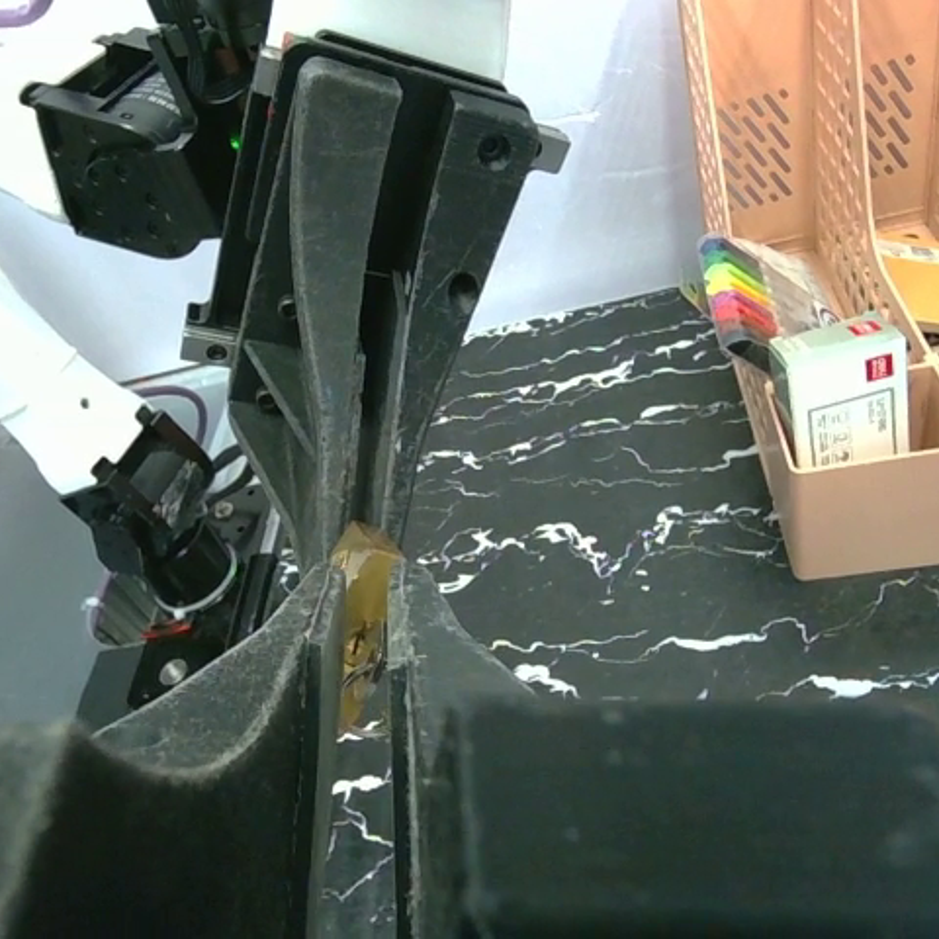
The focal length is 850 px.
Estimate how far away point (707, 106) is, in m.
0.514
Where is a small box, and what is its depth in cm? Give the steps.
Pixel: (836, 362)
Edges: (832, 325), (861, 461)
Size in pixels = sqrt((861 - 832)**2 + (461 - 325)**2) = 139 px
True size ~ 7.1 cm
Depth = focal length * true size / size in pixels = 850 * 7.1 / 139 = 43.4 cm
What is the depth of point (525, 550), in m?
0.556
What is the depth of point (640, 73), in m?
0.636
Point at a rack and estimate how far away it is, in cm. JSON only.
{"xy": [887, 112], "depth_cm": 59.1}
